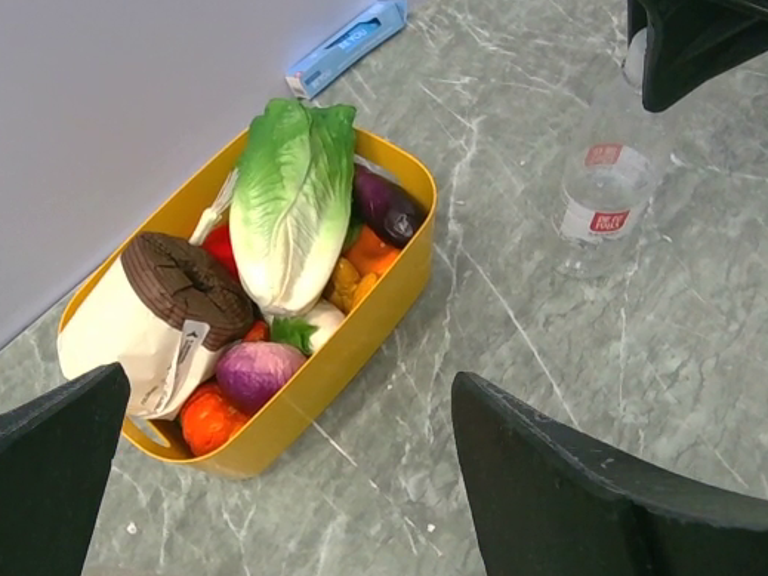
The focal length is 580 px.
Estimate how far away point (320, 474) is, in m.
0.489
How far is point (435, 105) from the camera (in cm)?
65.5
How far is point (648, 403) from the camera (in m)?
0.451
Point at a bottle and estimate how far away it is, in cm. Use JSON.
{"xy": [619, 153], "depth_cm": 37.5}
